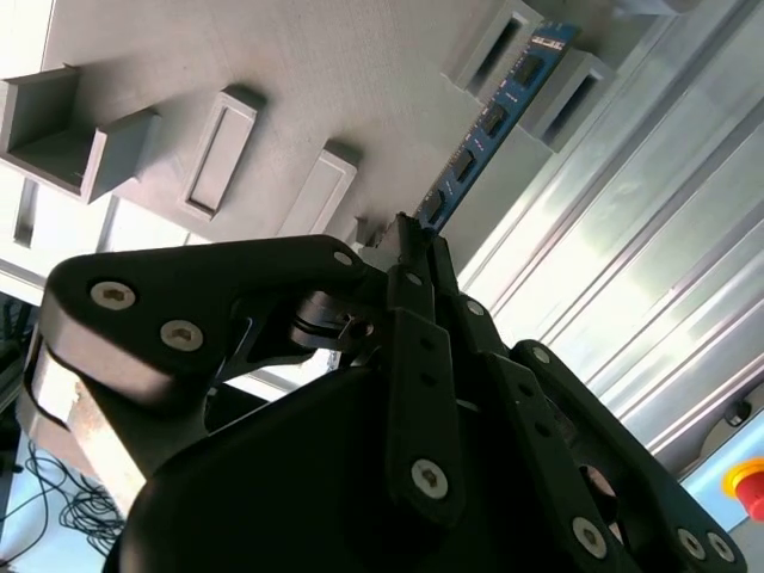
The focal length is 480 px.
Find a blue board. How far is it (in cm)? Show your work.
Pixel: (547, 47)
Edge pixels: (425, 229), (562, 24)
Size in the image = √((562 - 425)² + (229 - 24)²) = 247 px
Physical size ≈ 7.5 cm
Distance from the camera = focal length × physical size / size in the image = 480 × 7.5 / 247 = 14.6 cm
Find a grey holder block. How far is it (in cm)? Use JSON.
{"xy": [571, 92], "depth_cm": 17.6}
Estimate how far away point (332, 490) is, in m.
0.066
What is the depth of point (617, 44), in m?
0.188
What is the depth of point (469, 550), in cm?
6.7
